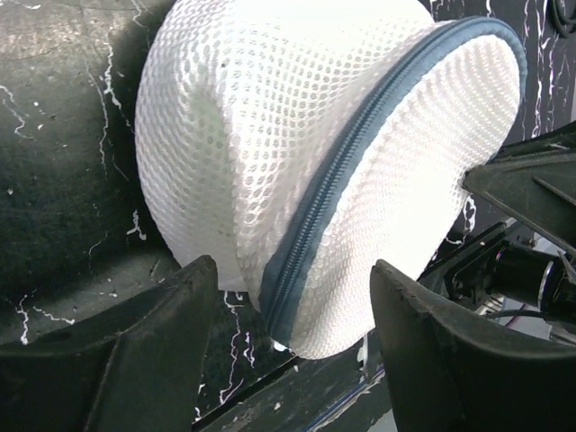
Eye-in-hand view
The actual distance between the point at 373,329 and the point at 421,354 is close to twenty-seven centimetres.
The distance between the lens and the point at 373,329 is thirty-four centimetres.
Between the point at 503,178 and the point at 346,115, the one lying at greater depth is the point at 503,178.
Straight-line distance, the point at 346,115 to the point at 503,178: thirteen centimetres.
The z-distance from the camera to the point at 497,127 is nineteen centimetres.
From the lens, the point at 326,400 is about thirty-two centimetres away.
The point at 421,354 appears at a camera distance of nine centimetres.
